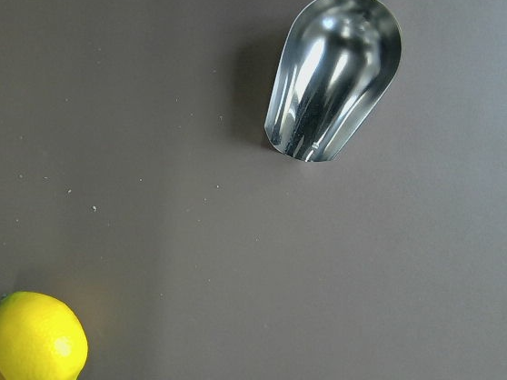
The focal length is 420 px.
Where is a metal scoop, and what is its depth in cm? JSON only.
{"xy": [342, 52], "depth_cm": 37.3}
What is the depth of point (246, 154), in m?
0.388
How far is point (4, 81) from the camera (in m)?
0.377
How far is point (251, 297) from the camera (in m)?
0.391
